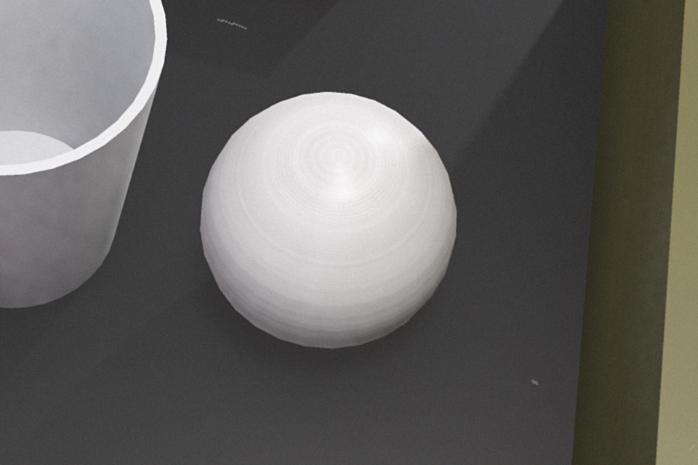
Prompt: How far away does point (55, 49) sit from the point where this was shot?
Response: 822 millimeters

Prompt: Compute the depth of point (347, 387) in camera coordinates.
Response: 827 millimeters

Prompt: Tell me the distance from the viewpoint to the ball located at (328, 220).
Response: 774 millimeters

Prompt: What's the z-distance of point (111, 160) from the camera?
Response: 760 millimeters

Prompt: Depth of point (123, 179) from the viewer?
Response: 788 millimeters

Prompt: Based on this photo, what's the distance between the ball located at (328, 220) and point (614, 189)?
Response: 87 millimeters

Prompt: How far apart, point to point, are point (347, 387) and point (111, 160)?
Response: 114 millimeters

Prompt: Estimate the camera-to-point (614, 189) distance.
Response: 803 millimeters

